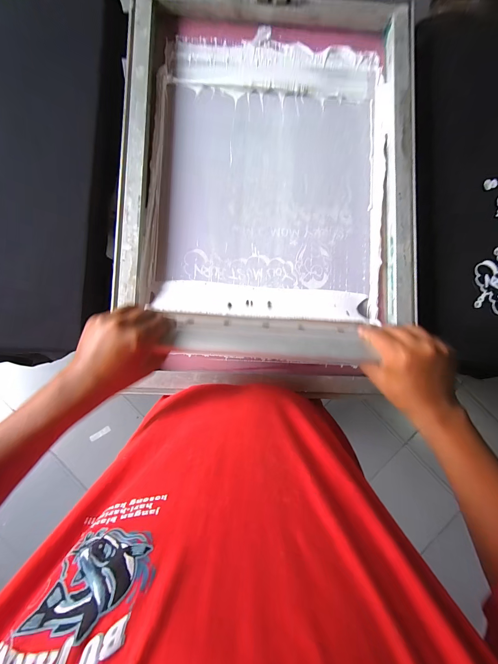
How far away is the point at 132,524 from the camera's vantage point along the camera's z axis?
20.1 cm

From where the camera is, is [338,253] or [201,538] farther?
[338,253]

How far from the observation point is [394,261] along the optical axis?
461 mm

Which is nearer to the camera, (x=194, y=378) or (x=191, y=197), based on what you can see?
(x=194, y=378)

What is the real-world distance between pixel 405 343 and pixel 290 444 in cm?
15.9

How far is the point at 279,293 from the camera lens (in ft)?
1.521

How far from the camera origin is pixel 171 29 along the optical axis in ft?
1.611

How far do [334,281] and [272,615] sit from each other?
0.420 meters

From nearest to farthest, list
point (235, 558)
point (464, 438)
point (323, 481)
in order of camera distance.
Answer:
point (235, 558) < point (323, 481) < point (464, 438)

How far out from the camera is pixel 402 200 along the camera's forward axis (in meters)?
0.464

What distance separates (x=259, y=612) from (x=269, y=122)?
61.0 cm

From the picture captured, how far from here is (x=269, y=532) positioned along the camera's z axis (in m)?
0.197

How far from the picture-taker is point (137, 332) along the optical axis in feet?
0.969

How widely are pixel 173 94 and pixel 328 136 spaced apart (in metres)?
0.266

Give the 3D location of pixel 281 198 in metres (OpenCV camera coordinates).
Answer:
(0.054, -0.223, 0.482)

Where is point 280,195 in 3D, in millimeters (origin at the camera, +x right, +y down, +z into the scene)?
(52, -228, 483)

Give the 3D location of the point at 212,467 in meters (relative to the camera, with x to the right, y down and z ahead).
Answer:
(-0.031, 0.117, 0.246)

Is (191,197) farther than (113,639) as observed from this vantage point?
Yes

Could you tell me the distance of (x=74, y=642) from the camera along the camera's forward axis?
0.463ft

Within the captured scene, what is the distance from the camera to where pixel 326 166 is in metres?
0.492

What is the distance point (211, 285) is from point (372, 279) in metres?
0.262

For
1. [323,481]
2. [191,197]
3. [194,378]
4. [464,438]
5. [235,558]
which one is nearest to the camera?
[235,558]

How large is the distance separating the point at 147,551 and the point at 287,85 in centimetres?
64.7
